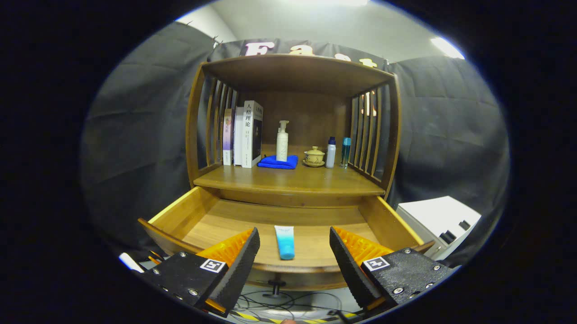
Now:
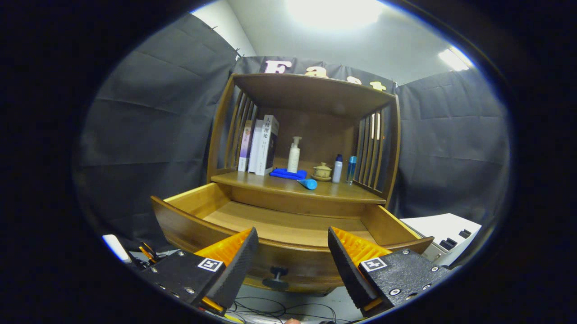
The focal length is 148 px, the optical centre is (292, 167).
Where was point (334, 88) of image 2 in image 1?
[321, 66]
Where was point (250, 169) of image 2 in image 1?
[236, 162]
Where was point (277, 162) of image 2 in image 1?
[264, 149]
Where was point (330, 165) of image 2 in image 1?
[322, 148]
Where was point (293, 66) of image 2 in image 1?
[276, 47]
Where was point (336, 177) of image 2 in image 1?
[330, 162]
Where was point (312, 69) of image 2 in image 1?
[296, 48]
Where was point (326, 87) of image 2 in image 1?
[312, 66]
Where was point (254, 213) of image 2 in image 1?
[246, 211]
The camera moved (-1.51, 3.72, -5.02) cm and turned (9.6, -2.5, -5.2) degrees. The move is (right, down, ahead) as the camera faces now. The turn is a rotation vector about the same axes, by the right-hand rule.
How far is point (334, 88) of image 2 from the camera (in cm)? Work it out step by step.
Same point in image 1: (321, 66)
Lens distortion: too large to triangulate
Depth ≈ 39.1 cm
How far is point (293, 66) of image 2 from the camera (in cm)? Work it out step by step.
Same point in image 1: (276, 47)
Lens distortion: too large to triangulate
Depth ≈ 115.2 cm
